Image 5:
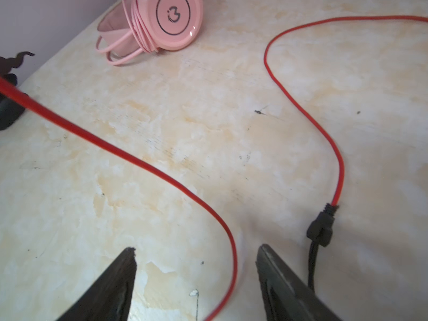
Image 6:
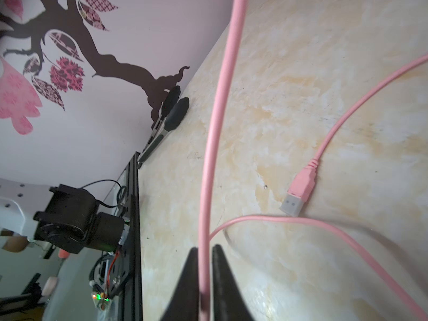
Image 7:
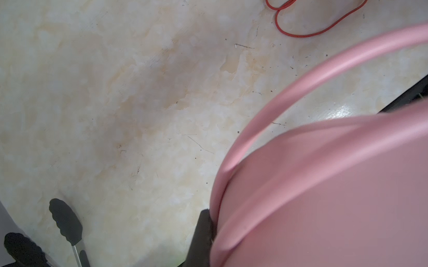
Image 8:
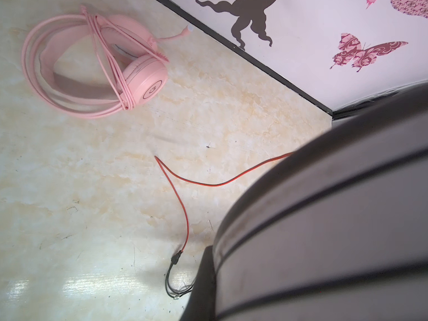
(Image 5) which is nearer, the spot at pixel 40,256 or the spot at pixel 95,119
I'd say the spot at pixel 40,256.

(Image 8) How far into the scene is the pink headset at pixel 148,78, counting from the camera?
33.8cm or so.

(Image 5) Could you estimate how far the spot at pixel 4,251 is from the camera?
Roughly 19.8cm from the viewpoint.

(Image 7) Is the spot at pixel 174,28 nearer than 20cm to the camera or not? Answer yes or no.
No

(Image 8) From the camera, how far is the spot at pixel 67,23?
Looks like 35.5cm.

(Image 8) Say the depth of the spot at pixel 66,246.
I'd estimate 35.3cm.

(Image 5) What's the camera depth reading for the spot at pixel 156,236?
Roughly 17.5cm.

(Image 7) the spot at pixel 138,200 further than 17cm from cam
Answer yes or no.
Yes

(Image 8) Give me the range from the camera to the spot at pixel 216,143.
Its depth is about 51.2cm.

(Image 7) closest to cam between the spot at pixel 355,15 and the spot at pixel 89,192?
The spot at pixel 355,15 is nearer the lens.

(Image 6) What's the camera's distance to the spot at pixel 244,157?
Its depth is about 23.3cm.

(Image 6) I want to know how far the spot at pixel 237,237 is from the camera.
Somewhere near 19.1cm.

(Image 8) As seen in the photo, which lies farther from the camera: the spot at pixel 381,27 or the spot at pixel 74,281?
The more distant is the spot at pixel 381,27.

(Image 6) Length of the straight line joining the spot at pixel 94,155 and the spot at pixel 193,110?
40.6cm or so.

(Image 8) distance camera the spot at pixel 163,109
About 44.5cm from the camera.

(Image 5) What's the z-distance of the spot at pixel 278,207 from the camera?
16.8cm.

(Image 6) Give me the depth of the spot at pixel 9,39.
I'd say 39.4cm.

